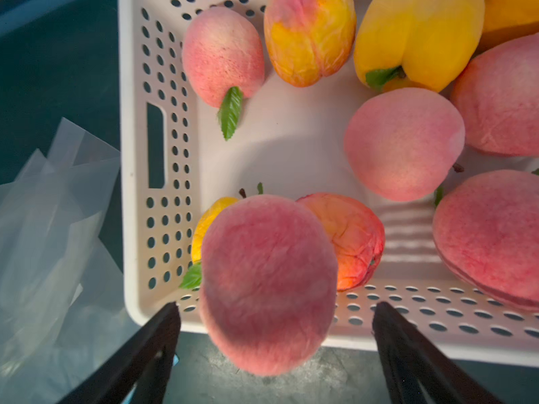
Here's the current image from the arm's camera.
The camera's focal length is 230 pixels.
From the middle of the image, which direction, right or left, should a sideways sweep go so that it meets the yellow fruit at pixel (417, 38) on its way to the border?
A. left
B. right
B. right
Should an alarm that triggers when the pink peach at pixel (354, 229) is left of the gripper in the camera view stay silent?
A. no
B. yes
B. yes
